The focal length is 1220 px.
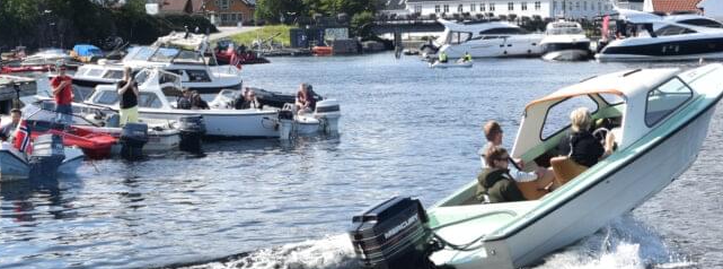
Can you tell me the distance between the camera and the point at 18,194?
26304mm

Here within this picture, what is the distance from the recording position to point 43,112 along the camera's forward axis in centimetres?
3262

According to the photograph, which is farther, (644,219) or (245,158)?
(245,158)

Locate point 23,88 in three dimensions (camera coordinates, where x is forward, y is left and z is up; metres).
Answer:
(42.10, 11.28, 1.56)

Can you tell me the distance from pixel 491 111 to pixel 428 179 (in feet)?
68.2

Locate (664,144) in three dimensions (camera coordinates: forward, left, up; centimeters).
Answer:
(1699, -428, -14)

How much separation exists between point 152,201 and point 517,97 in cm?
3388

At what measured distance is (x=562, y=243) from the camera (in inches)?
627

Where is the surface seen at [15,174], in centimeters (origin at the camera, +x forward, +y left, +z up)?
(2769, 756, -86)

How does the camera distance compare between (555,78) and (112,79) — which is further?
(555,78)

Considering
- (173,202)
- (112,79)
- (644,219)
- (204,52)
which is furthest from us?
(204,52)

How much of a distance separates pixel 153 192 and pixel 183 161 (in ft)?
18.3

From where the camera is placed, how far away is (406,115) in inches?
1843

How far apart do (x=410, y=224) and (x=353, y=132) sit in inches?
1004

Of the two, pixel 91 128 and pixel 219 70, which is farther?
pixel 219 70

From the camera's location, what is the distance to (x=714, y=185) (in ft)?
82.3

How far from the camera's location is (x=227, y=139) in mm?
36264

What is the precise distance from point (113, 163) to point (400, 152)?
777 cm

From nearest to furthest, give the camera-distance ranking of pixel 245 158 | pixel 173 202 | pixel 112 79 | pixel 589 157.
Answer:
pixel 589 157 < pixel 173 202 < pixel 245 158 < pixel 112 79

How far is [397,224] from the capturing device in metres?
14.3

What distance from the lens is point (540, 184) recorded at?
649 inches

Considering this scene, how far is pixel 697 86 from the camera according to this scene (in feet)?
63.0

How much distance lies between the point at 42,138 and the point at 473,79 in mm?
49544
